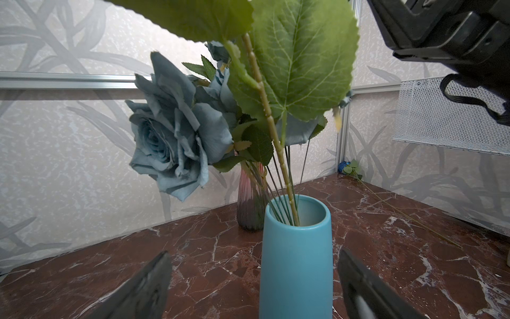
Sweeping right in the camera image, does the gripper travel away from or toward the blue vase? toward
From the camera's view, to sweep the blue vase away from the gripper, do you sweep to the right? yes
